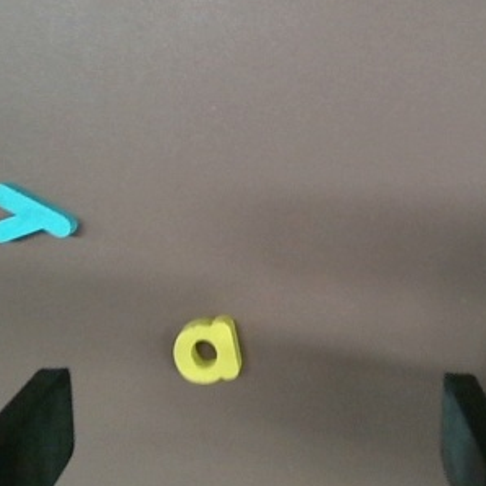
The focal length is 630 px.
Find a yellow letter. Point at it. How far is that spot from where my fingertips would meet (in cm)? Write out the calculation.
Where the fingertips would meet: at (262, 388), depth: about 16.4 cm
Yellow letter: at (199, 369), depth: about 25.3 cm
Forward = object depth - fingertip depth = 25.3 - 16.4 = 8.9 cm
Right of the fingertips: about -3.1 cm
Down from the fingertips: about 2.5 cm
Distance = sqrt(forward^2 + right^2 + down^2) = sqrt(8.9^2 + (-3.1)^2 + 2.5^2) = 9.8 cm
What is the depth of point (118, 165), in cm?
25.2
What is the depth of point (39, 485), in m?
0.131
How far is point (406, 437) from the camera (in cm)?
25.9
